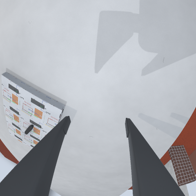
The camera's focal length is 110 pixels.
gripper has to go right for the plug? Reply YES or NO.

NO

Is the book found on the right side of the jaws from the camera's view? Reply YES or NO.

NO

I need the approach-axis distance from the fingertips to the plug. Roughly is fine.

The along-axis distance from the fingertips to the plug works out to 0.03 metres.

